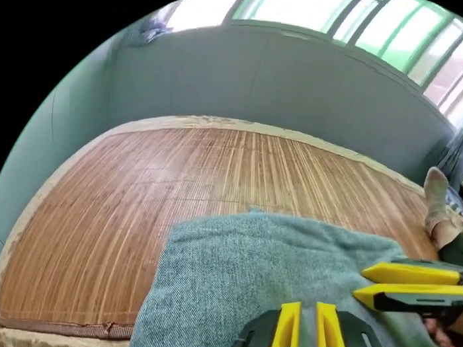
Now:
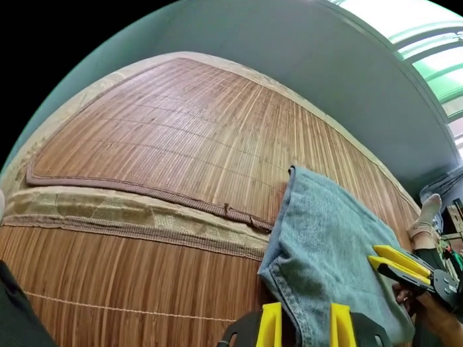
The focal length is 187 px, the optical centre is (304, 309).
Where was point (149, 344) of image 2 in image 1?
out of view
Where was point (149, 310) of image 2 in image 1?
out of view
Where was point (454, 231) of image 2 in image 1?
out of view
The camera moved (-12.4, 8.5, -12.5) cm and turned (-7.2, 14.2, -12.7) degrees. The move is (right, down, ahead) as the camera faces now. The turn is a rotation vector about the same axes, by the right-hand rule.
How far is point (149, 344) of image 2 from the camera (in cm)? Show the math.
In image 1: out of view, so can't triangulate
Depth by eye ≈ 13.4 cm
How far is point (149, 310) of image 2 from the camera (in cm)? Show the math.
In image 1: out of view, so can't triangulate
Depth by eye ≈ 13.8 cm
